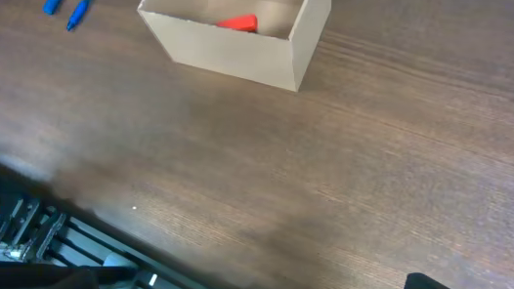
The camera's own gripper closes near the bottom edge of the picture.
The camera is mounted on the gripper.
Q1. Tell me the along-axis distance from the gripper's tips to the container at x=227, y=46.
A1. About 32.7 cm

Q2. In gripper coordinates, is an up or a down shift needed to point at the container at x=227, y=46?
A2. Up

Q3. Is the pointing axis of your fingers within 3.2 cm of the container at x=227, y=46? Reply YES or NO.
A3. NO

